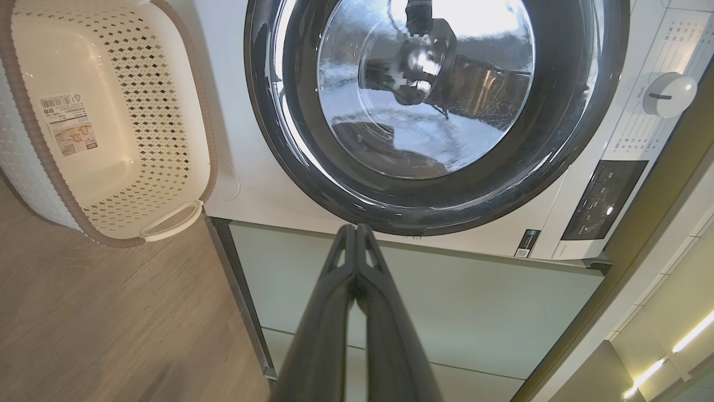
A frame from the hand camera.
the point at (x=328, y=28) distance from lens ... 0.390 m
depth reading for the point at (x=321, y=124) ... 0.443 m
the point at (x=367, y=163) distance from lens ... 0.463 m
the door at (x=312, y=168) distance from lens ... 0.455 m
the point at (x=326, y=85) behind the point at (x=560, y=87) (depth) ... 0.092 m
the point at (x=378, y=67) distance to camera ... 0.410 m
